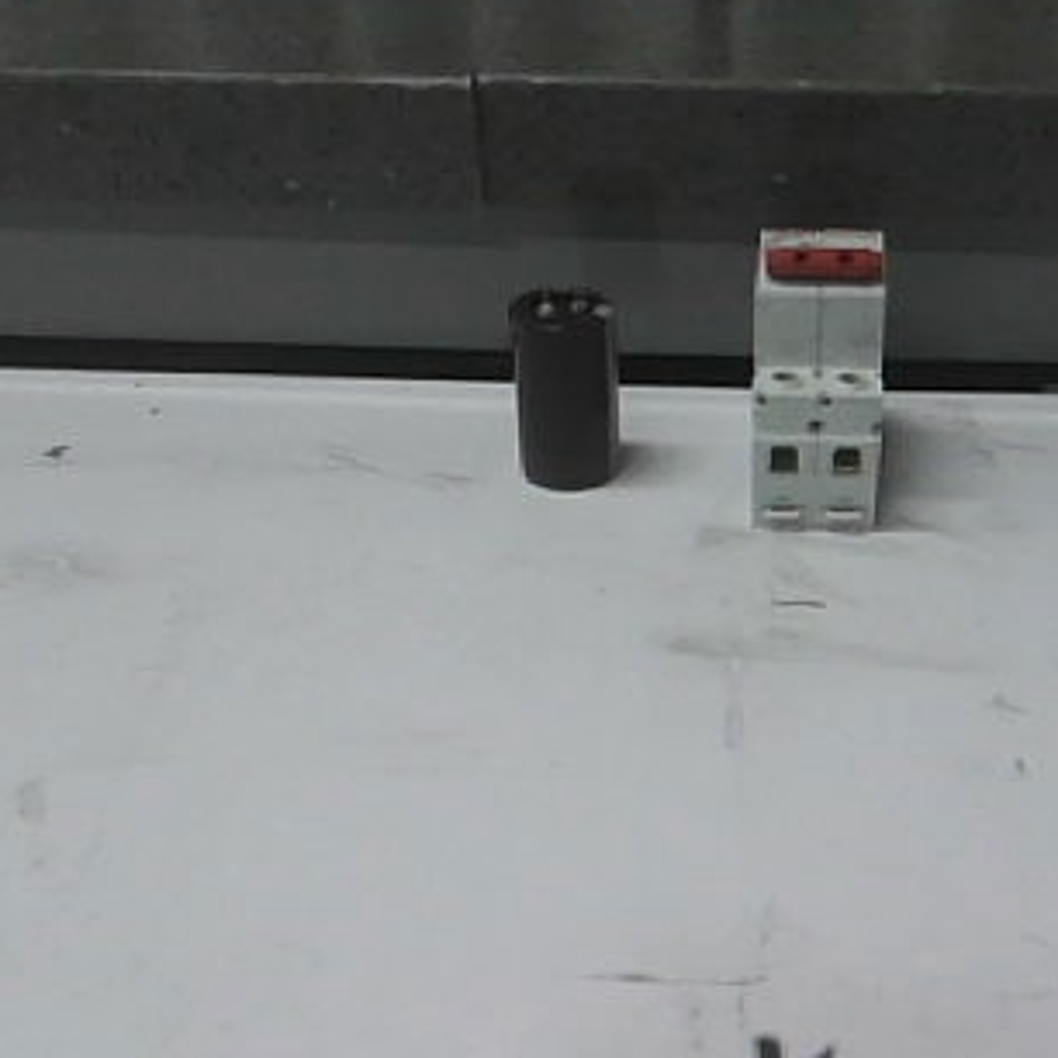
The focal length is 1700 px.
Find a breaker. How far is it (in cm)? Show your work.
Location: (817, 312)
Edges: (757, 378), (881, 381)
Size in the image = sqrt((881 - 757)^2 + (381 - 378)^2) = 124 px
Real size: about 3.5 cm
Distance = focal length * real size / size in the image = 1700 * 3.5 / 124 = 48.0 cm
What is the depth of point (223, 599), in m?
0.462
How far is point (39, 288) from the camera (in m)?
0.562
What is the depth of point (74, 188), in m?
0.530
